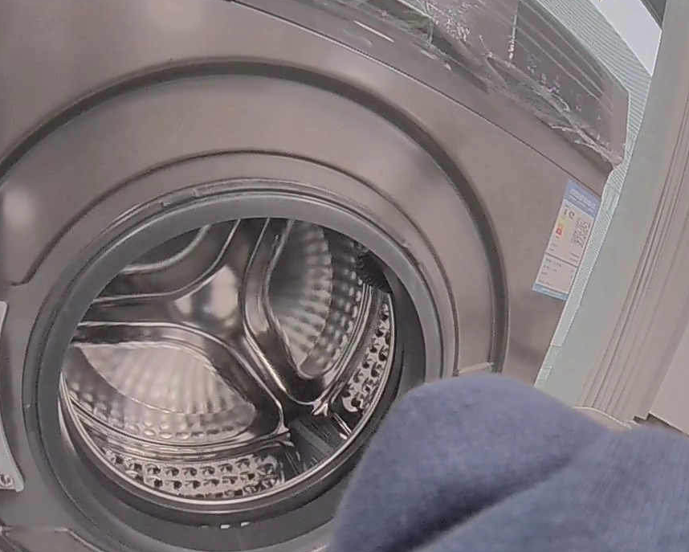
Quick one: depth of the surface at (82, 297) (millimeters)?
220 mm
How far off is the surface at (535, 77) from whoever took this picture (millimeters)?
296 mm
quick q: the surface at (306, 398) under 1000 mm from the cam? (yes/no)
yes
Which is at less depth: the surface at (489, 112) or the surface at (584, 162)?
the surface at (489, 112)
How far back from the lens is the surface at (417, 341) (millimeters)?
336 mm
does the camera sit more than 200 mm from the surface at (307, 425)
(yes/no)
yes
